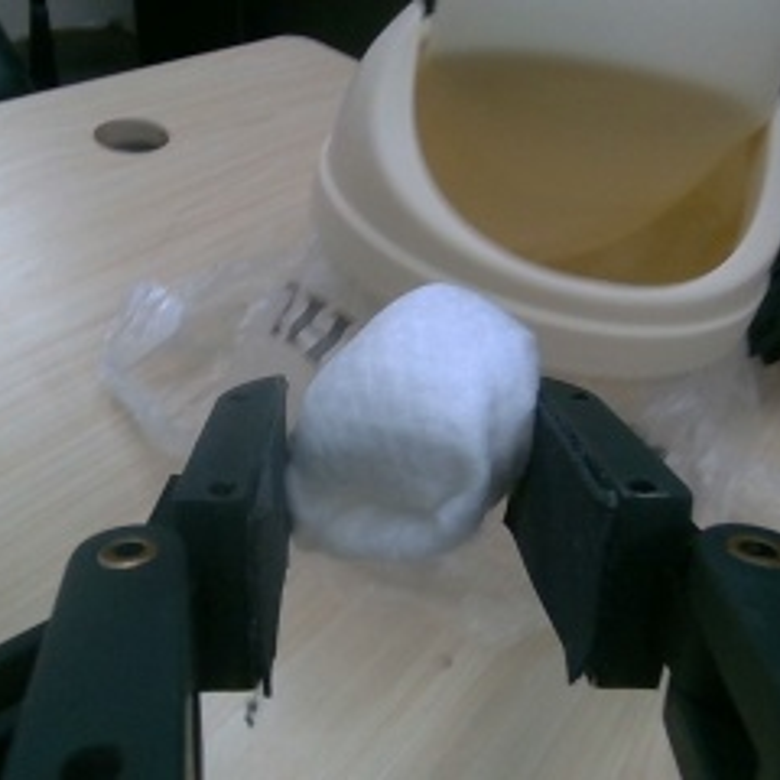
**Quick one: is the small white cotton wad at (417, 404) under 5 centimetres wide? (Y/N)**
Y.

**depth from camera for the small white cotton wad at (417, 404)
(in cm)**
9 centimetres.

